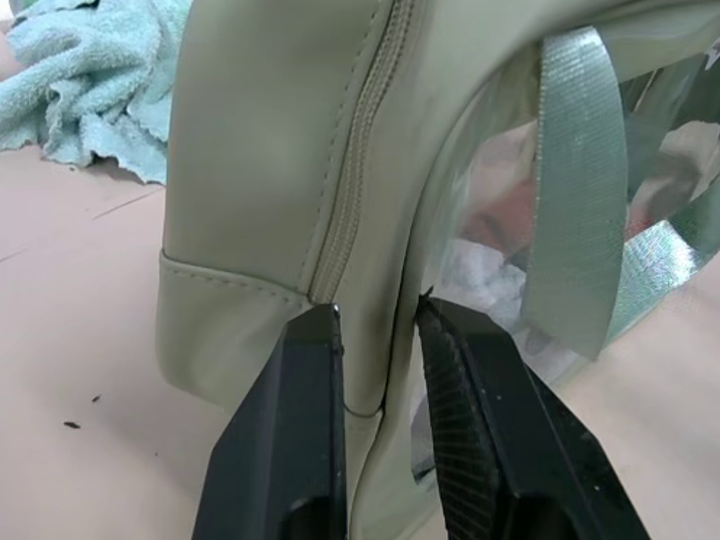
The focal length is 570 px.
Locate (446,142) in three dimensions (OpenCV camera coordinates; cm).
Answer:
(1.4, -2.1, 9.6)

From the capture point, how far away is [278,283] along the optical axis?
4.76 inches

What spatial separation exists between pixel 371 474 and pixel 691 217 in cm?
17.7

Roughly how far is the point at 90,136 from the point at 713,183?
32.6 cm

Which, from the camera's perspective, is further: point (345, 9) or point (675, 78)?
point (675, 78)

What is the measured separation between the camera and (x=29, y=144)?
0.366 meters

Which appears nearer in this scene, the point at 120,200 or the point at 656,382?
the point at 656,382

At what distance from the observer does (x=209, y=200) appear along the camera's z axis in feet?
0.397

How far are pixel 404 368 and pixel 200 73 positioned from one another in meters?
0.071

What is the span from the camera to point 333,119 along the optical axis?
0.105 meters

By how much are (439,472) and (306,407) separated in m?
0.025

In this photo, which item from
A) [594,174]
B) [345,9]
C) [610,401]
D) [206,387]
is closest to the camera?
[345,9]

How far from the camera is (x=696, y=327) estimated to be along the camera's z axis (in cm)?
28.1

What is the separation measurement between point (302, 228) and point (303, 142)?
1.7cm

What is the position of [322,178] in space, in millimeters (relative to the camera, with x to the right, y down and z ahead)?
(-7, -17, 109)

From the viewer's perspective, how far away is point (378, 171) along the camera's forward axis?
101 mm

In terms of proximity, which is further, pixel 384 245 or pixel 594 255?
pixel 594 255

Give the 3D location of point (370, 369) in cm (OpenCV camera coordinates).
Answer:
(0.2, 1.9, 11.1)

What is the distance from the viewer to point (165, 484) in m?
0.188

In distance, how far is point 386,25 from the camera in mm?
97

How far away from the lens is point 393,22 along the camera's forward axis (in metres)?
0.096

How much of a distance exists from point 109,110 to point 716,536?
1.292 feet

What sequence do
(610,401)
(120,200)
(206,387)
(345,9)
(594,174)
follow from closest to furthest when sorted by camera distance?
1. (345,9)
2. (594,174)
3. (206,387)
4. (610,401)
5. (120,200)
